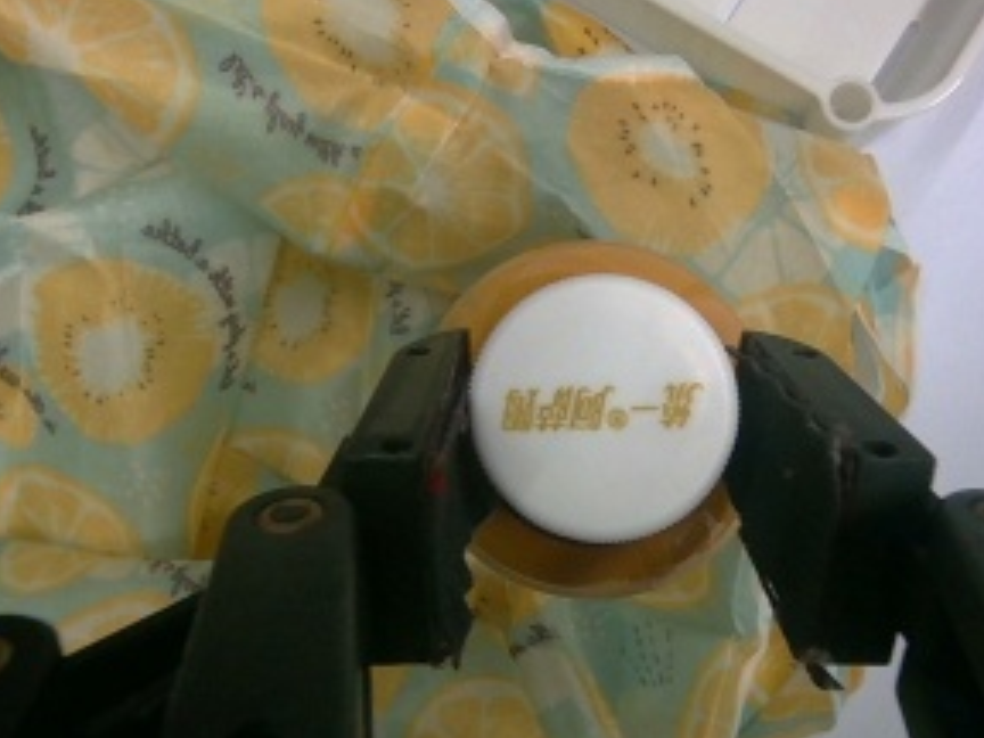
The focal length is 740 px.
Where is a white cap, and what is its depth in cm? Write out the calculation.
Position in the image: (603, 387)
Endpoints: (604, 275), (604, 541)
Span in the image = 541 - 275 = 266 px
Real span ~ 3.3 cm
Distance = focal length * real span / span in the image = 740 * 3.3 / 266 = 9.2 cm
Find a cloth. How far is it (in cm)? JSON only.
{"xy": [186, 169], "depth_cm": 17.3}
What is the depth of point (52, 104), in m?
0.167
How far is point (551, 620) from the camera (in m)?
0.187
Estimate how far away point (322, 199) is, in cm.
18.1
